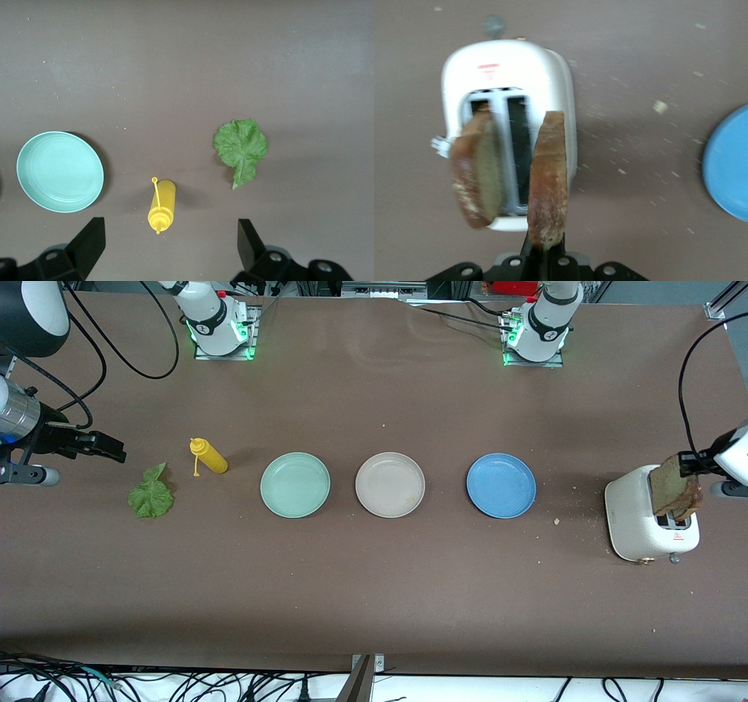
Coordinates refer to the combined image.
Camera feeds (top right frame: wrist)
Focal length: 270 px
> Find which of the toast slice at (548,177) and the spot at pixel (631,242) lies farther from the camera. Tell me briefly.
The spot at pixel (631,242) lies farther out.
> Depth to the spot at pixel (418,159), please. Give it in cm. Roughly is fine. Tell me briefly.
About 50 cm.
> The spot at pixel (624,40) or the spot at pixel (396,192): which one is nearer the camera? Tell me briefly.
The spot at pixel (624,40) is closer to the camera.
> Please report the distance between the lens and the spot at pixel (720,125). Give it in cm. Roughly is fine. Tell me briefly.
It's roughly 42 cm from the lens.
